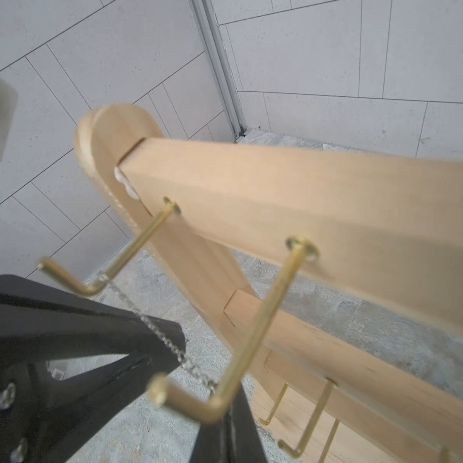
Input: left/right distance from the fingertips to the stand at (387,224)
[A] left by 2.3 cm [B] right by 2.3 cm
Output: B
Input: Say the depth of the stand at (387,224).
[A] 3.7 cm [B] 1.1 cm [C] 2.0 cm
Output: A
